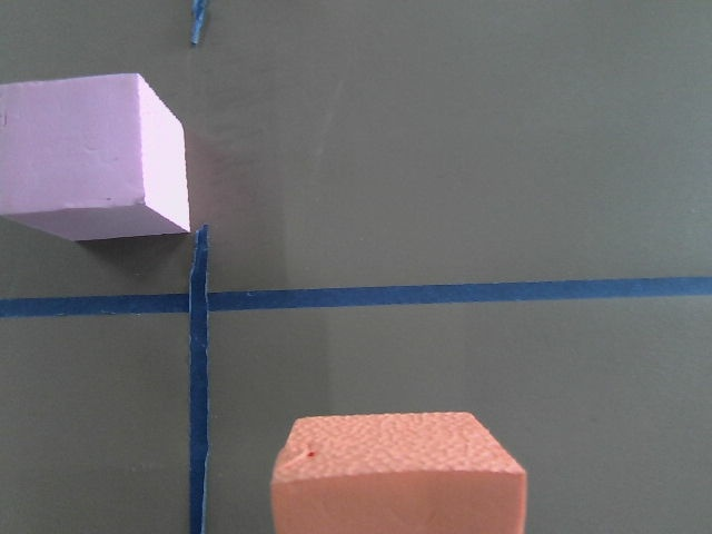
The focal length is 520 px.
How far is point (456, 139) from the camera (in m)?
0.285
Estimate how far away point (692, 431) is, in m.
0.264
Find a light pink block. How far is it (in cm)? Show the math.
Pixel: (389, 473)
Edges: (273, 473), (525, 473)
Size in the image = 525 − 273 = 252 px
Actual size ≈ 5.3 cm
Depth = focal length × actual size / size in the image = 520 × 5.3 / 252 = 10.9 cm
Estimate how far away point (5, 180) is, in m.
0.218
